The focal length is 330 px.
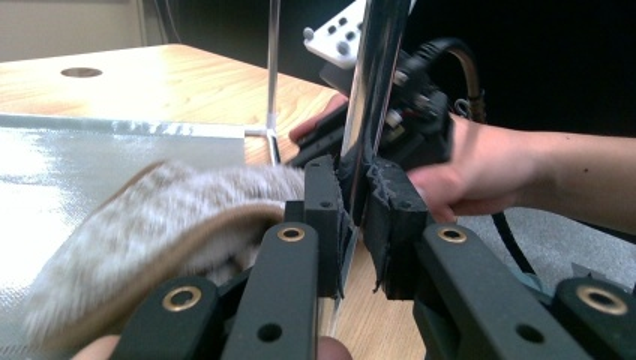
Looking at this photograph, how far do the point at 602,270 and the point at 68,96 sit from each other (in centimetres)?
163.4

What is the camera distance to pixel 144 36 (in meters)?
1.756

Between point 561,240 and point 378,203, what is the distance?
1.574m

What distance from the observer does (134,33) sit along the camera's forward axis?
67.04 inches

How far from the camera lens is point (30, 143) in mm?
285

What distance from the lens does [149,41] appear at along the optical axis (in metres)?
1.765

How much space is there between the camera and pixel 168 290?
0.061 m

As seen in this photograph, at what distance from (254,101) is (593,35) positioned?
2.365 feet

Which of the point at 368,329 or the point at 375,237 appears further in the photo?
the point at 368,329

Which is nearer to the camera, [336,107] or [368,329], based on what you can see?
[368,329]

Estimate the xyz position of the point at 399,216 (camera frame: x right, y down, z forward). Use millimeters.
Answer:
(20, 9, 79)

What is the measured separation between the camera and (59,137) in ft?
0.991

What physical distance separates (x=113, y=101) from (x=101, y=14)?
157.2 cm

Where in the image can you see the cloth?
(150, 225)

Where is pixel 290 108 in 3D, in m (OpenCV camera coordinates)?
(-0.038, -0.098, 0.446)

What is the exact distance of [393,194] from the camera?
0.280 ft

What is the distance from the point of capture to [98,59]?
50.6 centimetres

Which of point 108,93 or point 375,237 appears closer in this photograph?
point 375,237
